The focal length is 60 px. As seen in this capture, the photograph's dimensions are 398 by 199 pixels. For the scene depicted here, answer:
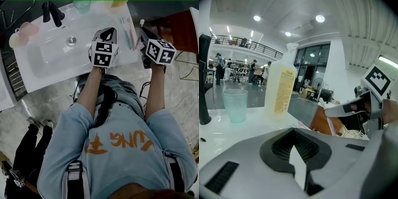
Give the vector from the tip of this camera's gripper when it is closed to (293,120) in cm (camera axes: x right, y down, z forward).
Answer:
(-2.1, 4.4, 14.8)

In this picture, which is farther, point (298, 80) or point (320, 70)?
point (298, 80)

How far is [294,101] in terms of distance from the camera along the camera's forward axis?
253.8cm

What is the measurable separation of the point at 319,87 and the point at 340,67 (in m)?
1.79

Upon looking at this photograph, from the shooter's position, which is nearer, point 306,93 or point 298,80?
point 306,93

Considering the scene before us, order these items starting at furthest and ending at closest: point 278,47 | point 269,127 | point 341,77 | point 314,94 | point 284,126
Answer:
point 278,47 → point 314,94 → point 341,77 → point 284,126 → point 269,127

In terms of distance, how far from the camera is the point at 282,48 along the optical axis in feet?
15.65

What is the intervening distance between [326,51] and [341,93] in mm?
3237

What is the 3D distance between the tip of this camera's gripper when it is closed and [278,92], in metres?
0.13

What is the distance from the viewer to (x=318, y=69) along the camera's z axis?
405.4cm

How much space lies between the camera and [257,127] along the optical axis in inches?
6.03

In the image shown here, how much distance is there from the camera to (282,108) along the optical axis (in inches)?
9.18

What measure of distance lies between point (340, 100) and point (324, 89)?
3.703ft

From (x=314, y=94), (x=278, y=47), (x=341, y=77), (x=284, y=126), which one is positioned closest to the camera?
(x=284, y=126)

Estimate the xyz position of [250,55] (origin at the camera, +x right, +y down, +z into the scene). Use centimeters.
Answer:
(-384.4, -366.8, 324.1)

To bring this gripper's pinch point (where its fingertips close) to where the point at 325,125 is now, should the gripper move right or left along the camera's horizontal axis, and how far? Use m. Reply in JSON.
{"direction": "right", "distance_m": 0.393}

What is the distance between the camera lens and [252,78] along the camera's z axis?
129.69 inches

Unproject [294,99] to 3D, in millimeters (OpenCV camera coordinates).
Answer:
(-176, -9, 2800)

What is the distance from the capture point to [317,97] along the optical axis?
149.97 inches

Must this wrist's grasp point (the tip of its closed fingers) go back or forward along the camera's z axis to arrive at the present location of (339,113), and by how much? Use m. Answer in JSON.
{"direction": "forward", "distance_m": 0.020}

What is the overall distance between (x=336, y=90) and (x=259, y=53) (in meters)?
6.43

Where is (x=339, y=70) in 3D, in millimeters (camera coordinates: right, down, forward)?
(2407, -1640, 2884)

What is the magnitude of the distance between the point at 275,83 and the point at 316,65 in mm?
4828

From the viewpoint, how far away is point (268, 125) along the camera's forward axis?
181 millimetres

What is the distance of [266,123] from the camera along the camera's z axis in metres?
0.18

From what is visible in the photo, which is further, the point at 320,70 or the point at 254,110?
the point at 320,70

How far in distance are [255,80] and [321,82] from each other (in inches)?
174.86
